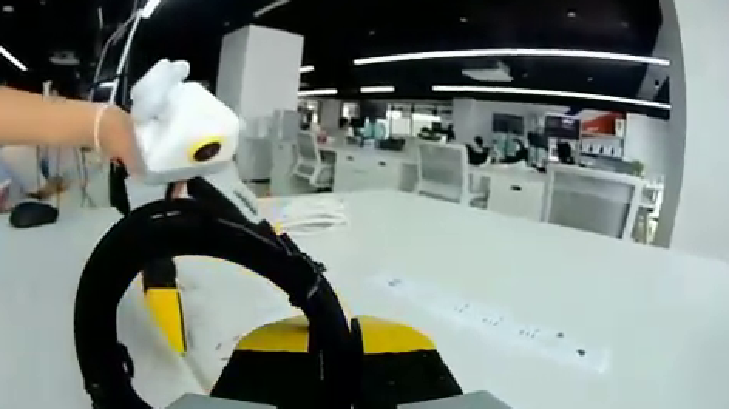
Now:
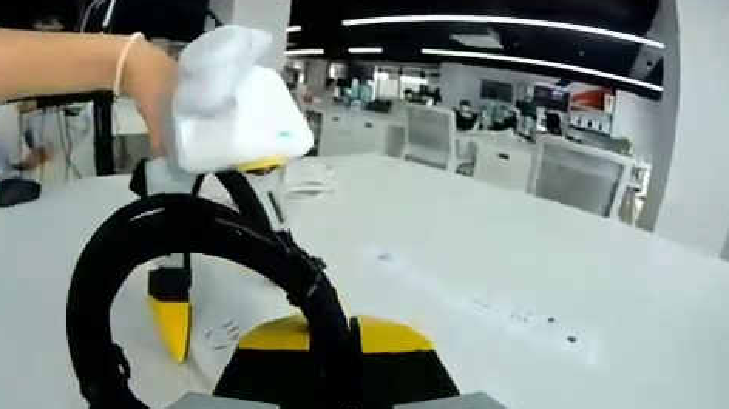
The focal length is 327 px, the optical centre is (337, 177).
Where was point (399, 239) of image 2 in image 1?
[408, 266]
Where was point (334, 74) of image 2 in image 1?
[347, 114]
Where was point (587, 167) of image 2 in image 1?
[599, 191]
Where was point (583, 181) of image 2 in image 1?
[595, 206]
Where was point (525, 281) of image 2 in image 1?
[534, 300]
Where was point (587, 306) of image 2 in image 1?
[597, 320]
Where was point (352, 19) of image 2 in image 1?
[364, 58]
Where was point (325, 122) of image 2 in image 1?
[338, 161]
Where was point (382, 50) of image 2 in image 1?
[394, 88]
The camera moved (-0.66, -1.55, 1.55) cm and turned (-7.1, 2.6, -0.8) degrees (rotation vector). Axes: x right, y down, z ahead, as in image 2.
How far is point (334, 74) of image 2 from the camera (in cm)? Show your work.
In image 1: (347, 114)
Lens distortion: small
Corrected for the turn = (347, 114) rotated by (7.1, -2.6, 0.8) degrees = (333, 71)
Disparity in y = 71 - 74 = -3 px, too small to triangulate
Depth ≈ 516.3 cm
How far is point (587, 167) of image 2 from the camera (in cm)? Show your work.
In image 1: (599, 191)
Lens distortion: too large to triangulate
Depth ≈ 107.5 cm
